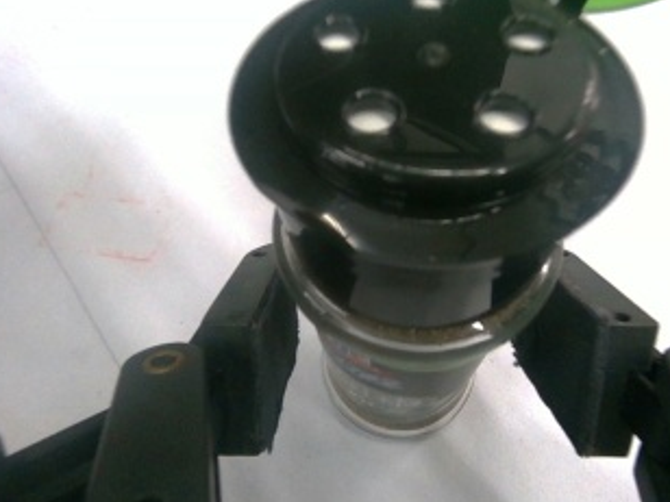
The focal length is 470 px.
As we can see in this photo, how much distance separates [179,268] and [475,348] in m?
0.118

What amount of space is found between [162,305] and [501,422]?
10.6cm

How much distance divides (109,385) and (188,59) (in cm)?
14.1

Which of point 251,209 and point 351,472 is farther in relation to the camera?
point 251,209

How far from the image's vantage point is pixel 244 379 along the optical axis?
0.071 metres

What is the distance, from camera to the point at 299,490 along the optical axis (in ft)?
0.394

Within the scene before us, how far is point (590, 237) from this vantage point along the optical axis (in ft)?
0.494

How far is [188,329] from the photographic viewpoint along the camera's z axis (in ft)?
0.475

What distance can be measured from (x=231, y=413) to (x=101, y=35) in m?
0.213

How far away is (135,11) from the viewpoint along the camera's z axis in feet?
0.750

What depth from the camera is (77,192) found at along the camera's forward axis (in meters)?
0.175

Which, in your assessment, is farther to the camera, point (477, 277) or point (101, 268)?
point (101, 268)

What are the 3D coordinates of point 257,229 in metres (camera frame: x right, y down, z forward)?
(-0.026, -0.007, 0.162)

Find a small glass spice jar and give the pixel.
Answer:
(396, 390)

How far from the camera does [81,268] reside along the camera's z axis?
159 millimetres

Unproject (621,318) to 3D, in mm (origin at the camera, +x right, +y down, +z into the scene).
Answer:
(44, 10, 69)

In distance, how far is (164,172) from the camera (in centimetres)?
17.7
